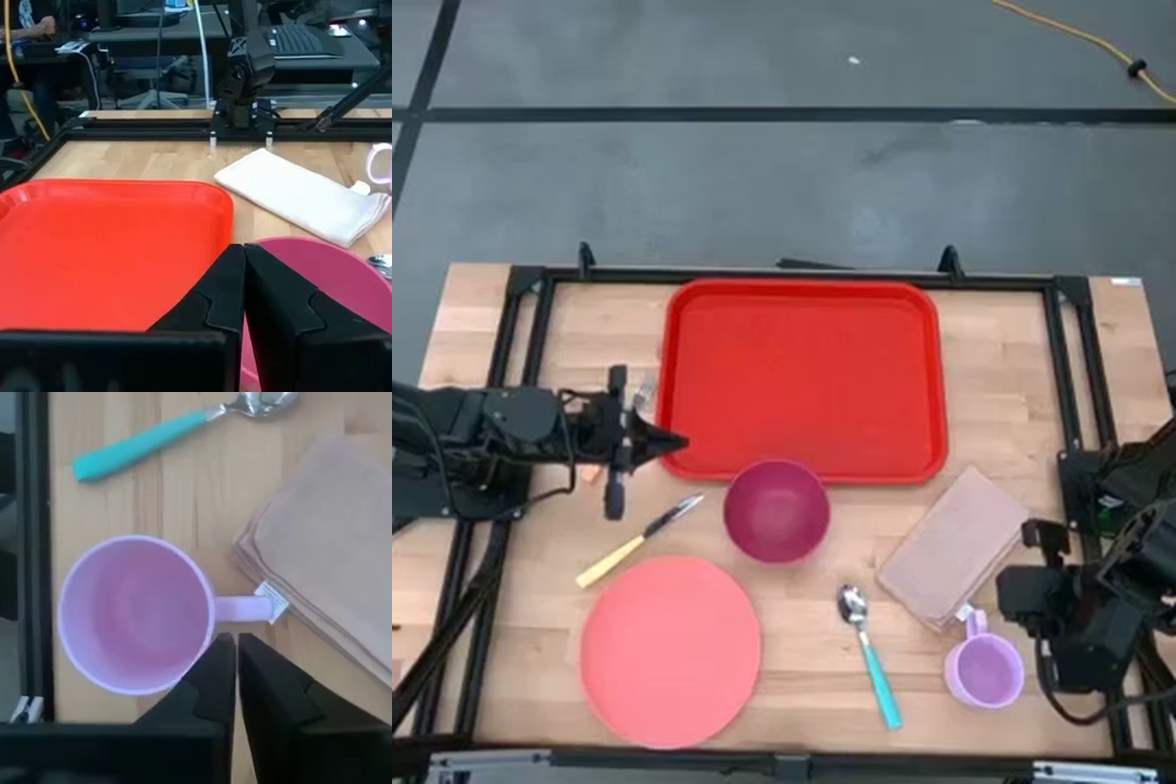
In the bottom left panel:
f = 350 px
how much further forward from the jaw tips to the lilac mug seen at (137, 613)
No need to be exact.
16 centimetres
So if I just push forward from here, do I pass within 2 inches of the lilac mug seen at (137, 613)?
no
